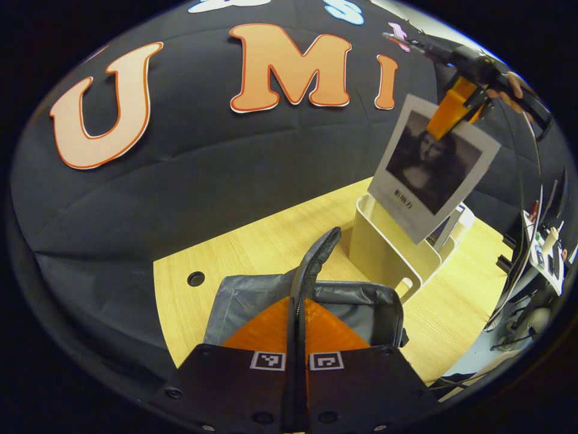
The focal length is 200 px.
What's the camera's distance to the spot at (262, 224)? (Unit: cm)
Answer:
65.3
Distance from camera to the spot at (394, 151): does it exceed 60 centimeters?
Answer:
No.
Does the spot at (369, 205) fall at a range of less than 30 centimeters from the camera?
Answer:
No.
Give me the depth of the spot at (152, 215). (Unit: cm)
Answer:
42.0
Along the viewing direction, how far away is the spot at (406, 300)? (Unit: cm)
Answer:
33.1
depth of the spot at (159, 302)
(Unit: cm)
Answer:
40.0
